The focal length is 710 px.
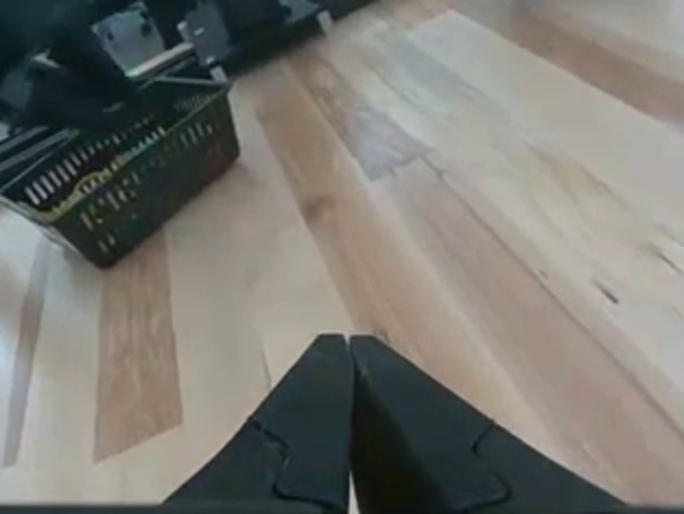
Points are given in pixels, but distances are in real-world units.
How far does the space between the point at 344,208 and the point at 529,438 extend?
0.188 metres

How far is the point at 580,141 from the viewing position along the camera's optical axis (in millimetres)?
367

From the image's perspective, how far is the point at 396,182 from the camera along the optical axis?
40.1 centimetres

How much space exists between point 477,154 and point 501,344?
14.1 cm

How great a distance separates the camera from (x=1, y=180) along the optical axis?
63.5cm

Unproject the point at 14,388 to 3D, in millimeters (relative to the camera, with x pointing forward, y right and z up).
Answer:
(386, -185, -74)

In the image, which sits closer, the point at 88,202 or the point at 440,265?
the point at 440,265

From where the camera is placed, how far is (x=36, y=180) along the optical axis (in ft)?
1.615

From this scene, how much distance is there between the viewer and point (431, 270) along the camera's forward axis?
333 mm

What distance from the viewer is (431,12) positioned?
1.887 ft

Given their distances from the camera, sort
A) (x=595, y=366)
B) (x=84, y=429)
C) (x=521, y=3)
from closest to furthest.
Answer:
1. (x=595, y=366)
2. (x=84, y=429)
3. (x=521, y=3)

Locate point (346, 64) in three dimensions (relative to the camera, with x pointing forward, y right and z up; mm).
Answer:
(560, 2, 152)

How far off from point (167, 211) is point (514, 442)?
41.5cm

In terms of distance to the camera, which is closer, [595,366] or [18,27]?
[595,366]

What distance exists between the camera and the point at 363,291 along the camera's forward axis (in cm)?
33.9

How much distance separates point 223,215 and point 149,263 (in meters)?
0.055

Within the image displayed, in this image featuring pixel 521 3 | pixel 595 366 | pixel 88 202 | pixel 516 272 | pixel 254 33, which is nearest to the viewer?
pixel 595 366

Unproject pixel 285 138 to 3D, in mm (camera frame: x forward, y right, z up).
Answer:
(497, -41, 83)

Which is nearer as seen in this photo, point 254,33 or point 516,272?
point 516,272

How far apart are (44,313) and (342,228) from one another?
0.201 m

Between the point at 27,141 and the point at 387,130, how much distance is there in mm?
401

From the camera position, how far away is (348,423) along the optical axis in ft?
0.251

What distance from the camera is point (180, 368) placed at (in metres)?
0.346
